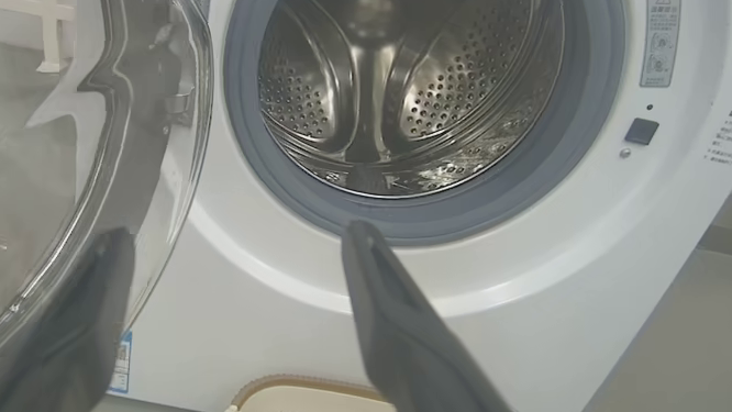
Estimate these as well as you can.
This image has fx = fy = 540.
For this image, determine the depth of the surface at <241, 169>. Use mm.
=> It's about 505 mm away.
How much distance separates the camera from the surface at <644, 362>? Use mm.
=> Looks like 1051 mm.
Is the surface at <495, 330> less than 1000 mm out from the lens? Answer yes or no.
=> Yes
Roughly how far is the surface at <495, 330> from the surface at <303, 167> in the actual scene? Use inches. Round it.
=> Around 10 in, point to point.
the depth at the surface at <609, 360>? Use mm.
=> I'd say 640 mm.
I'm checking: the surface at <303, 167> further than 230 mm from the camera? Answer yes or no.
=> Yes
